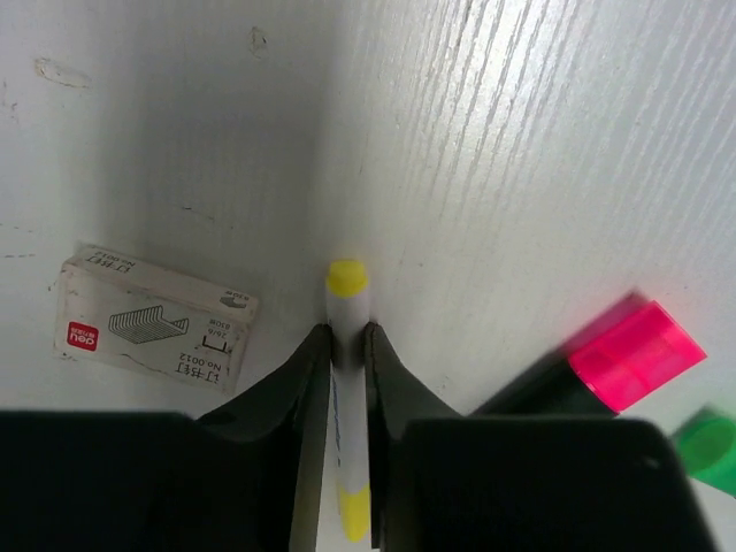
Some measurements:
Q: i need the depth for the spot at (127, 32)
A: The depth is 0.109 meters.
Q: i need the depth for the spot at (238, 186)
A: The depth is 0.127 meters.
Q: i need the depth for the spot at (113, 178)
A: The depth is 0.126 meters.
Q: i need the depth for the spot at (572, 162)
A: The depth is 0.123 meters.
